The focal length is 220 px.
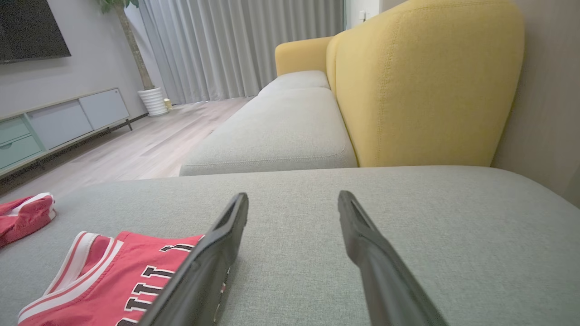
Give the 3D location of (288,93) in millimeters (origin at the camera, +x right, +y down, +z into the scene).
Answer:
(-8, -524, 1326)

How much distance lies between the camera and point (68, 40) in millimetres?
2264

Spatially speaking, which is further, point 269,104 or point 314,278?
point 269,104

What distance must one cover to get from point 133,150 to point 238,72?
2.256m

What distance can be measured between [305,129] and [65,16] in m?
3.293

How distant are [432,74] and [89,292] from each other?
2.120 feet

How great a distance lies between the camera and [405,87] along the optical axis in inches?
18.54

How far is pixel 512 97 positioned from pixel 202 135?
7.034 ft

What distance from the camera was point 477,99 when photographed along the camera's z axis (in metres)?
0.459

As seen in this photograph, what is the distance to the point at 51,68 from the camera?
6.939ft

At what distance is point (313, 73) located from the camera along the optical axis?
2339 mm

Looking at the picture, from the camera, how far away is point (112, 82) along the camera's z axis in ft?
9.153

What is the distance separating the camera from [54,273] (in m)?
0.301

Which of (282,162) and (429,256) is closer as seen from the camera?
(429,256)

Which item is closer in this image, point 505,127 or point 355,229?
point 355,229

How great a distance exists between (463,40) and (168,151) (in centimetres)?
195.7

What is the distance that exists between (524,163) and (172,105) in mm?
4503

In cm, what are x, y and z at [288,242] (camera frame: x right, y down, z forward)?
(-0.2, 8.1, 29.2)

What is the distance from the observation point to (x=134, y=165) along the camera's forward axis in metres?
1.659

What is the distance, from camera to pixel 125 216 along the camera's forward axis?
39.6 centimetres

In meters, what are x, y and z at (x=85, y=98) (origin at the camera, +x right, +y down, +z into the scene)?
(-2.008, -0.813, 2.107)

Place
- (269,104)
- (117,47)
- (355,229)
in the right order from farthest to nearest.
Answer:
(117,47)
(269,104)
(355,229)

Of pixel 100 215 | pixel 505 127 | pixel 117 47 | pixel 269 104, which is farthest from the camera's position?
pixel 117 47
